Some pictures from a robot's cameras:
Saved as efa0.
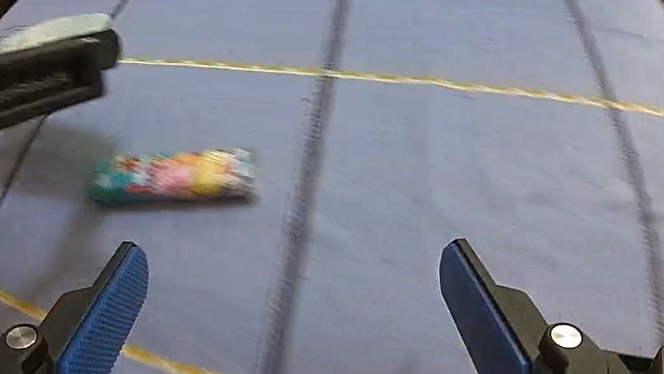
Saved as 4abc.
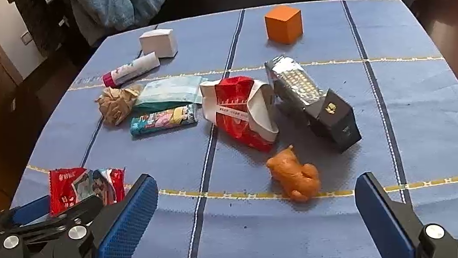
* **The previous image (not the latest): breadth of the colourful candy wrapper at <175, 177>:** 0.8 in.
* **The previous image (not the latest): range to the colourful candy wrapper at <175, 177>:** 7.4 in.
